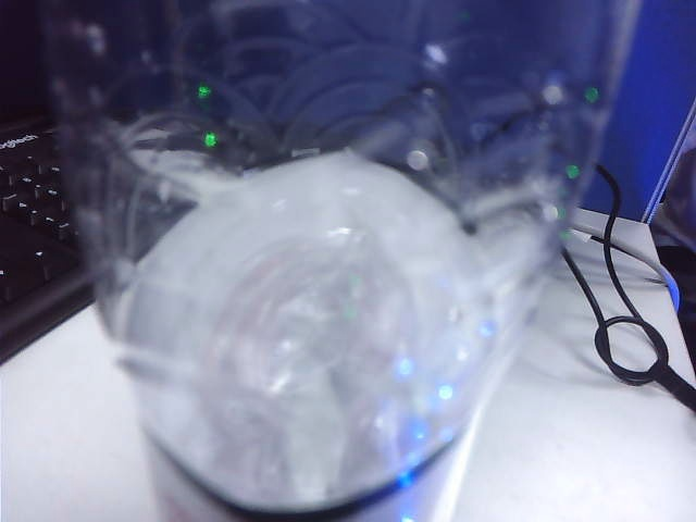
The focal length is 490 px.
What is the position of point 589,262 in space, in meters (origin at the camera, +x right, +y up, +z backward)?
(0.147, 0.000, -0.313)

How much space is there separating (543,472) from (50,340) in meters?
0.205

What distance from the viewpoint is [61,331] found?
0.211 m

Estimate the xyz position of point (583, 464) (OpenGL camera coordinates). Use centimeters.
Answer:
(8.9, -7.9, -19.4)

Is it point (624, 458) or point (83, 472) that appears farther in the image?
point (624, 458)

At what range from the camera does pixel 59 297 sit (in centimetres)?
22.0

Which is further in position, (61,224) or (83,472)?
(61,224)

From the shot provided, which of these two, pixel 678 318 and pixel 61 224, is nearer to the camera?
pixel 61 224

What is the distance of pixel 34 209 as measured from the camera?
0.246 m

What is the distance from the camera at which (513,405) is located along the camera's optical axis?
21.6 centimetres

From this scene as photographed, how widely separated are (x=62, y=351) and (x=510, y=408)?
18.9cm

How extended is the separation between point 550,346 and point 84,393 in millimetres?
211

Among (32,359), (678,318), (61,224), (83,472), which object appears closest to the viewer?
(83,472)

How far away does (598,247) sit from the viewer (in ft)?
1.083

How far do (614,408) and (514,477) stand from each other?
6.6 cm

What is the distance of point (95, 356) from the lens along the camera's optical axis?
20.2 cm

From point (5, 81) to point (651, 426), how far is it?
54.1cm

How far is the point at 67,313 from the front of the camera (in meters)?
0.218

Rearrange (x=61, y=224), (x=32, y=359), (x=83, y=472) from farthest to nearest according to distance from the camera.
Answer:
(x=61, y=224) > (x=32, y=359) > (x=83, y=472)

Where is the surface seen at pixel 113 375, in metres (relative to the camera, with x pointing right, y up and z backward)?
(-0.096, -0.045, -0.195)

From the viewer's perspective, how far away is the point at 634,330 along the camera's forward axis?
0.265 metres

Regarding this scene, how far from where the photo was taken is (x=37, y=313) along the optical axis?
0.211 m

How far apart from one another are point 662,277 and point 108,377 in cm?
30.6
